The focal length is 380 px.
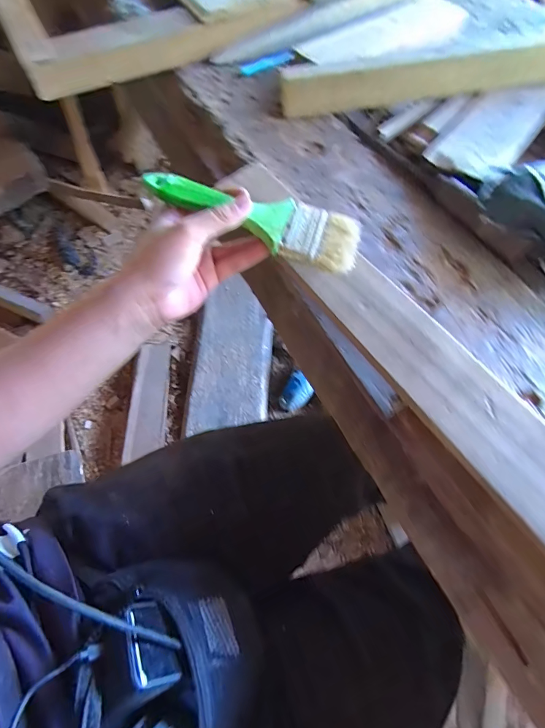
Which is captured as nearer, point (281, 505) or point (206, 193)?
point (206, 193)

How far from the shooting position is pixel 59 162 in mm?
1385

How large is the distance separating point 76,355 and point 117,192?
1323 millimetres

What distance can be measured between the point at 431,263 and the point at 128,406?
2.931 ft

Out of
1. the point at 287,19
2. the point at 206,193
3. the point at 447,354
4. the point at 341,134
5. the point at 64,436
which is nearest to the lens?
the point at 447,354

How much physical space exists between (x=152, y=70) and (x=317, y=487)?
618 millimetres

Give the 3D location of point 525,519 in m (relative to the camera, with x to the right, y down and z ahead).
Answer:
(0.169, 0.104, 0.258)

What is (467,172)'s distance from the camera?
43.5cm

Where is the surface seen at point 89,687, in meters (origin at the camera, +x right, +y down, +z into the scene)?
(-0.125, 0.221, 0.263)

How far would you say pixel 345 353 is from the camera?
36.4 centimetres

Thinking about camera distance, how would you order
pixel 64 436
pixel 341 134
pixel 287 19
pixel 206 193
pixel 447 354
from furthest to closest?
pixel 64 436 → pixel 287 19 → pixel 341 134 → pixel 206 193 → pixel 447 354

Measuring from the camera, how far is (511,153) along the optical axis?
1.520 ft

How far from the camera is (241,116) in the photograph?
0.505 meters

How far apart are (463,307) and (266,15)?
0.522 metres

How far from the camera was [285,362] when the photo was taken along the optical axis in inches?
44.86

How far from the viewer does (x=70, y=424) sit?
1038 millimetres

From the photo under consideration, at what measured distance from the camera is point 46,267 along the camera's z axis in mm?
1263

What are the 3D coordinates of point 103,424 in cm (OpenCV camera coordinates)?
(-46.3, 16.5, 104.9)

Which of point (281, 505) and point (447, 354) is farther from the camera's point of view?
point (281, 505)

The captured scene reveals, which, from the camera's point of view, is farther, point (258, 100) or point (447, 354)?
point (258, 100)

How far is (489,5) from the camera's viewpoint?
663 mm

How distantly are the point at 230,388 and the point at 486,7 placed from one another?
92.0cm

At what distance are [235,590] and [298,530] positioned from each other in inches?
3.67
